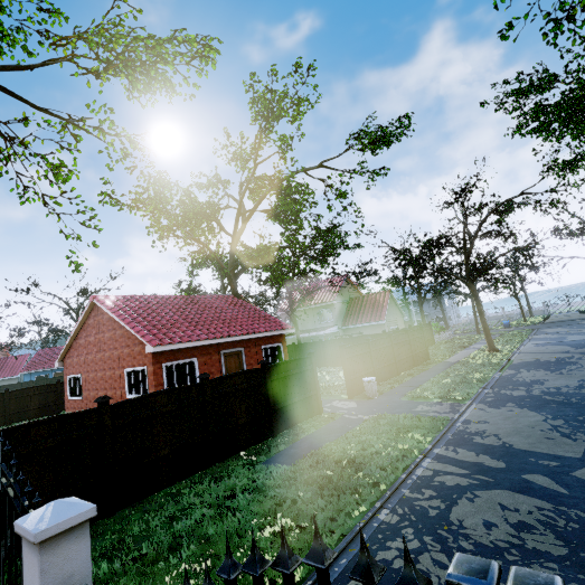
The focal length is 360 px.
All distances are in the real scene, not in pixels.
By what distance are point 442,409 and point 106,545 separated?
37.1 feet

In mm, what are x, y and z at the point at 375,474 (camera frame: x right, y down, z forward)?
(1912, 4231, 8748)

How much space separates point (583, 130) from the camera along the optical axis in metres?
31.9

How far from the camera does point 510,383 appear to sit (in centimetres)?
1673

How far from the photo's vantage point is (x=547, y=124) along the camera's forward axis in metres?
33.6

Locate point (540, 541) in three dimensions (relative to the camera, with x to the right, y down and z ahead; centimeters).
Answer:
(369, 370, 575)

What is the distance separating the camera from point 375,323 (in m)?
39.4

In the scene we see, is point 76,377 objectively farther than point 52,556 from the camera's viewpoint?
Yes

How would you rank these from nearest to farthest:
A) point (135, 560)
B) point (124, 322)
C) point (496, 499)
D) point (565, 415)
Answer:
1. point (135, 560)
2. point (496, 499)
3. point (565, 415)
4. point (124, 322)

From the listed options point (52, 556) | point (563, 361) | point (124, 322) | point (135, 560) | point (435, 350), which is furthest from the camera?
point (435, 350)

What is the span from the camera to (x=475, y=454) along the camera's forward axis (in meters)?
9.32

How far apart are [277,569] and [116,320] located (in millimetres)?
18585

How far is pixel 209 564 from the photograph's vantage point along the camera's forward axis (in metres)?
6.06

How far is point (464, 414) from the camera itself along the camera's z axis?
12993 millimetres

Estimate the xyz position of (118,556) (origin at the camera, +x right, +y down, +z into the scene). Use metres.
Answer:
(-3.12, 4.67, 6.55)

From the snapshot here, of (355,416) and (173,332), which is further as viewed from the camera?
(173,332)

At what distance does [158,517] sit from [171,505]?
0.53 meters

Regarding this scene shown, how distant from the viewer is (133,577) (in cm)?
596

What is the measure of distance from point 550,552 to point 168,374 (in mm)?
14921

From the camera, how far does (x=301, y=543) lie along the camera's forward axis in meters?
6.35

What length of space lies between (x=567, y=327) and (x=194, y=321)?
1558 inches

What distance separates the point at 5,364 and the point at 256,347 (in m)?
58.0
